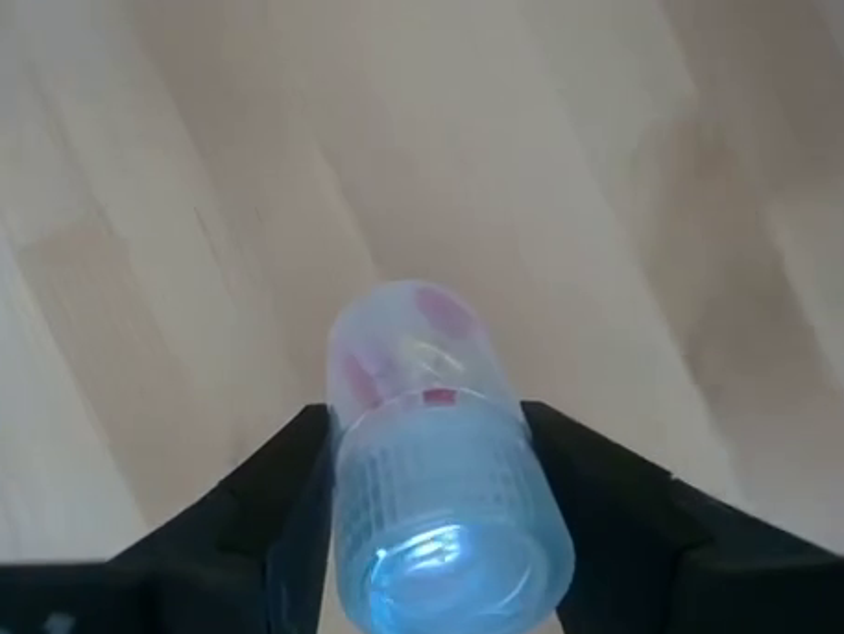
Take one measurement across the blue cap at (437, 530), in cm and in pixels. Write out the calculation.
Physical span ≈ 3.0 cm
Edge pixels: (336, 548), (556, 509)
Span in pixels = √((556 - 336)² + (548 - 509)²) = 223 px
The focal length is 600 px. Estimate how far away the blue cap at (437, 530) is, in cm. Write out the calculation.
Distance = focal length × physical span / span in pixels = 600 × 3.0 / 223 = 8.1 cm
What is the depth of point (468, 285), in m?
0.24
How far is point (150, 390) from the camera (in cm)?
25.7
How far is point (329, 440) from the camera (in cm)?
9.1
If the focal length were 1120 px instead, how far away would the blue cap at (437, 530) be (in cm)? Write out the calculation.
Distance = focal length × physical span / span in pixels = 1120 × 3.0 / 223 = 15.1 cm
